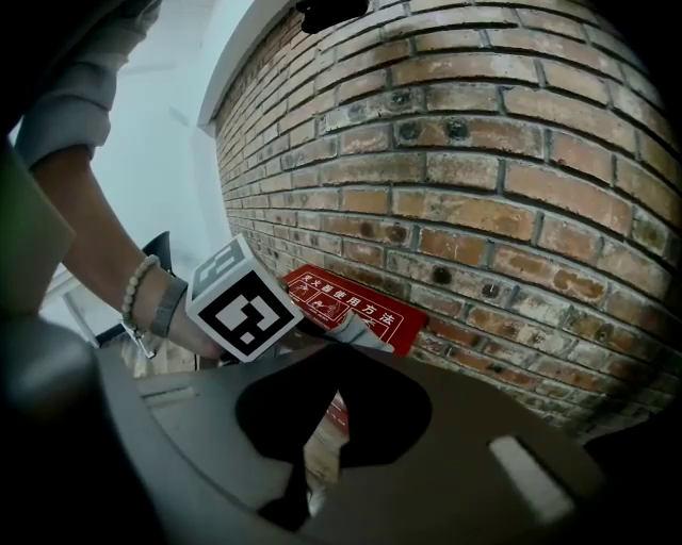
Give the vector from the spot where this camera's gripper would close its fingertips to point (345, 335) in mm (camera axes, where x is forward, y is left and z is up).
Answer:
(118, -14, -46)

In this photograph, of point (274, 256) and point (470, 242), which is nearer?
point (470, 242)

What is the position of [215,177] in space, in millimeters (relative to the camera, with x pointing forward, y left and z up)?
(982, 987, 719)

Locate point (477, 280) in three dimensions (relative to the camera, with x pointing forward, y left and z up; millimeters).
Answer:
(221, -229, -21)

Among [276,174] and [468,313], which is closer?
[468,313]

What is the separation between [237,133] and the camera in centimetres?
59.1

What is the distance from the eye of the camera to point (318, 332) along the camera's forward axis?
21.2 cm

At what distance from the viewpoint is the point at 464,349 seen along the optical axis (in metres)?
0.271

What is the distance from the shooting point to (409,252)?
29.1 cm

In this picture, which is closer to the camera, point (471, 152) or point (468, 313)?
point (471, 152)

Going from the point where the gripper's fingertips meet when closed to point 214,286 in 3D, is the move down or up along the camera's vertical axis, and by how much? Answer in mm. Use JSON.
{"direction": "up", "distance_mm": 41}

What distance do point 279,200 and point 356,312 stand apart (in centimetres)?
46.0

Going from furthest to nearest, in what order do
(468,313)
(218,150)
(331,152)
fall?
(218,150), (331,152), (468,313)

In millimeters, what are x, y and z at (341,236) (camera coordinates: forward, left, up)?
(393, -2, 77)

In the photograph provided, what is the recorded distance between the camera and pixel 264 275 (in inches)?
4.16

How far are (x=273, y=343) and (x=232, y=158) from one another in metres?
1.057

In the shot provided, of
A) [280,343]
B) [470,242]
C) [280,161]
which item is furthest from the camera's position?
[280,161]

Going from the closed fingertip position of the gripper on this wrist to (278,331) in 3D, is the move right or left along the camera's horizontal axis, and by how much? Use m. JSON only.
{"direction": "left", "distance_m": 0.042}

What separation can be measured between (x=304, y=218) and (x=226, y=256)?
0.376 meters

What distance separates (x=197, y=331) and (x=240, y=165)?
0.891 metres

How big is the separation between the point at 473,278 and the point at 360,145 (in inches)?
12.56

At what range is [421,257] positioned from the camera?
10.93 inches

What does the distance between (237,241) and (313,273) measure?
1.028ft

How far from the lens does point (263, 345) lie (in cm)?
11.4

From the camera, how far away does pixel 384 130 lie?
0.749 feet

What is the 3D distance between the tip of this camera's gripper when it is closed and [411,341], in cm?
19.1

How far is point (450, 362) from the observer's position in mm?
303
